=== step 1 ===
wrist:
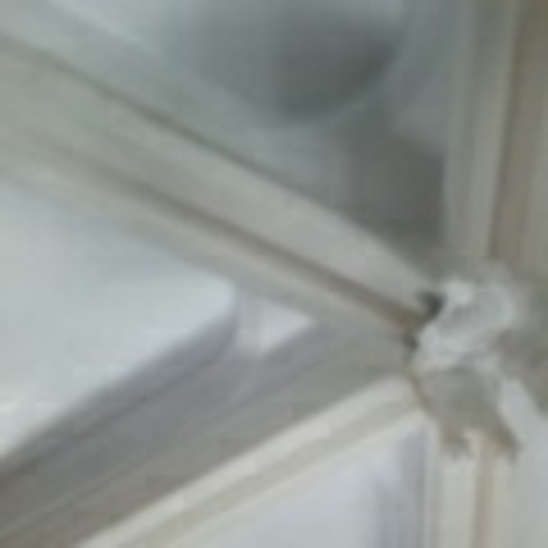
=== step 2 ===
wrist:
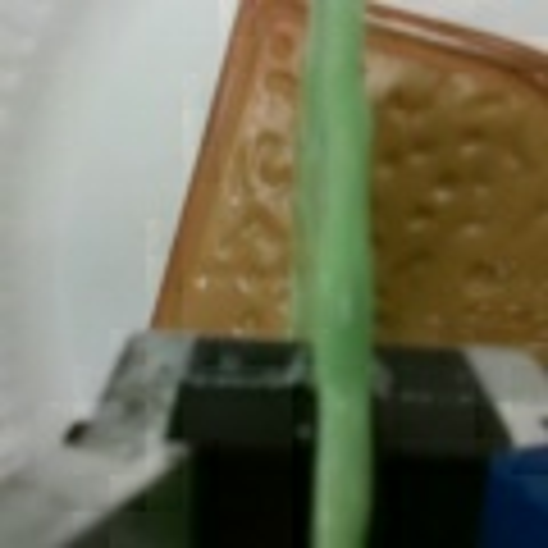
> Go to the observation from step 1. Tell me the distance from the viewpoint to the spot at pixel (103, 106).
About 6 centimeters.
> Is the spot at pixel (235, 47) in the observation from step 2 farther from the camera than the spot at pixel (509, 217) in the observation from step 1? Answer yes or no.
Yes.
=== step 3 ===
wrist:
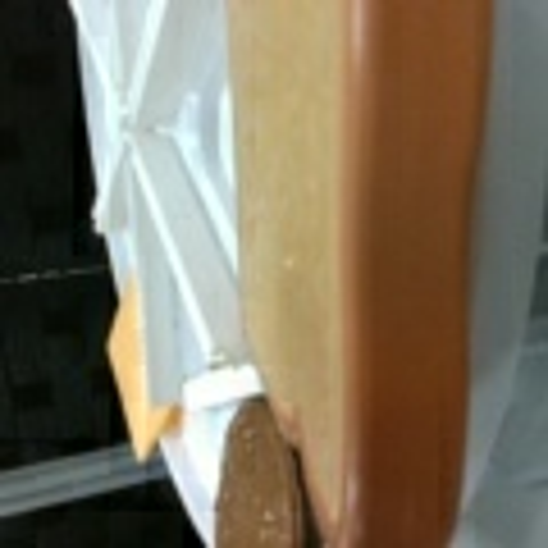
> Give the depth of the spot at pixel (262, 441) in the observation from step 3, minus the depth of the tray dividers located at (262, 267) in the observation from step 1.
10 centimeters.
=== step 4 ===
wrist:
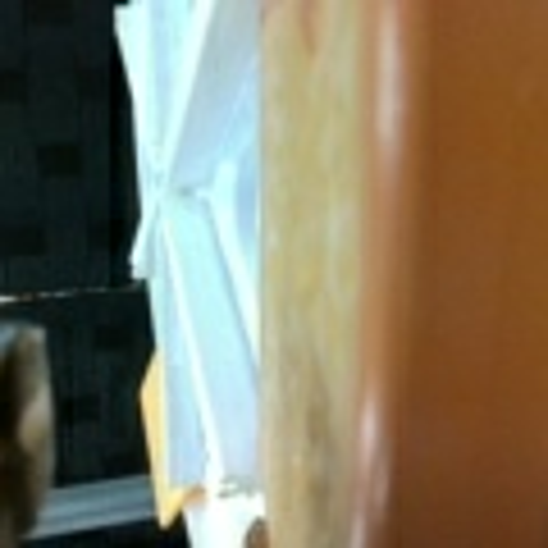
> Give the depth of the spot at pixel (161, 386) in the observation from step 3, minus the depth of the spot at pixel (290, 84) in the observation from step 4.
15 centimeters.
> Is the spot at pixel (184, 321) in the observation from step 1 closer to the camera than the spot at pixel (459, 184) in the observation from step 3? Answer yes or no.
No.
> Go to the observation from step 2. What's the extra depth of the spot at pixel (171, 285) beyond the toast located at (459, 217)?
About 2 centimeters.
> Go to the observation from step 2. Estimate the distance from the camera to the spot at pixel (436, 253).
About 10 centimeters.
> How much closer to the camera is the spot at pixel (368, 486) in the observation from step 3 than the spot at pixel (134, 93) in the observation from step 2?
6 centimeters.
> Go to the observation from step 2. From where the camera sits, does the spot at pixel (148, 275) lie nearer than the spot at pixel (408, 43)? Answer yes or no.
No.
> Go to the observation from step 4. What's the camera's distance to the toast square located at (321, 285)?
About 5 centimeters.
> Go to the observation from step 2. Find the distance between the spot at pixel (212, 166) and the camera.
About 12 centimeters.
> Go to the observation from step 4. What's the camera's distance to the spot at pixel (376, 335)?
About 4 centimeters.
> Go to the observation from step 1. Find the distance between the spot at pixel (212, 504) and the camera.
About 8 centimeters.
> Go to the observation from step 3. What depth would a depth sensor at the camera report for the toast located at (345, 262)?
About 7 centimeters.
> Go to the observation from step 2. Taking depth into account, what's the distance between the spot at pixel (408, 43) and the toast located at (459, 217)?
About 3 centimeters.
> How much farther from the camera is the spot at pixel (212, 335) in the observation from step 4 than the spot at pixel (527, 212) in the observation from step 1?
8 centimeters.
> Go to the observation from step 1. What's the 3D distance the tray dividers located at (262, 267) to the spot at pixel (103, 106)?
About 2 centimeters.
